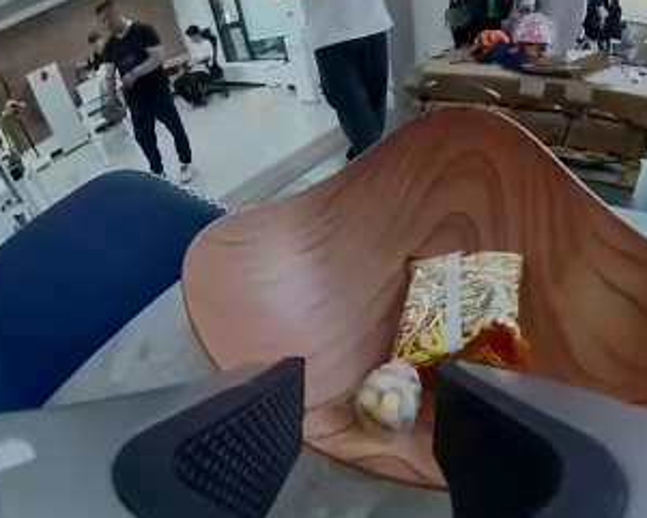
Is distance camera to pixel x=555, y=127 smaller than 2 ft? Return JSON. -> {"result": false}
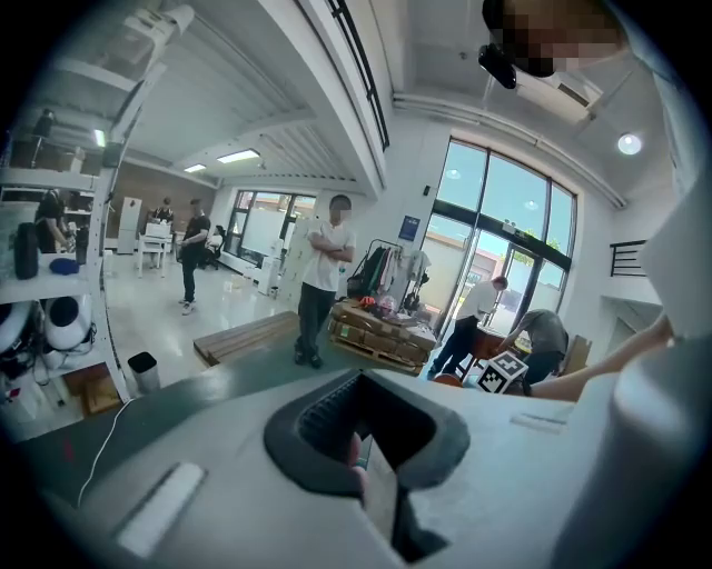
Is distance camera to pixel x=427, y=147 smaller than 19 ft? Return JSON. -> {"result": true}
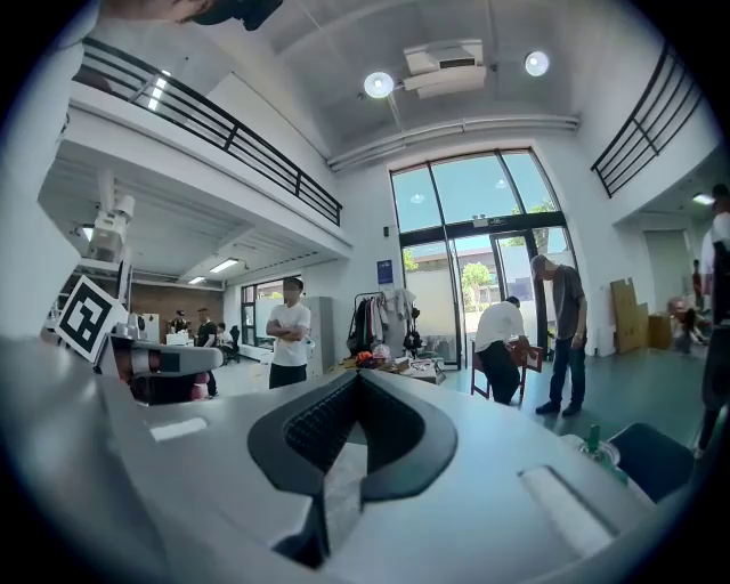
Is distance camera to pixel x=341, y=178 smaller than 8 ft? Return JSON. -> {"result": false}
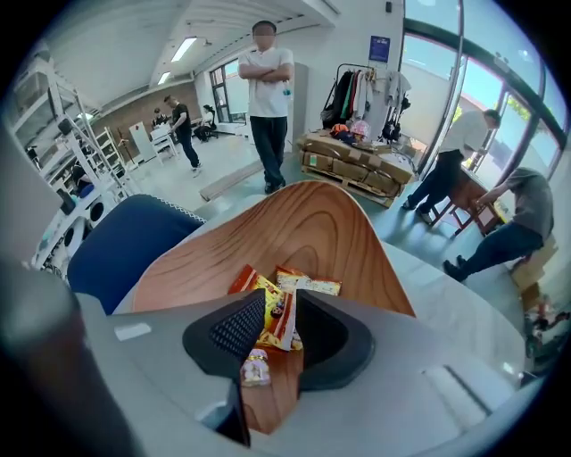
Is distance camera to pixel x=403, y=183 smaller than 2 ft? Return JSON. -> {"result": false}
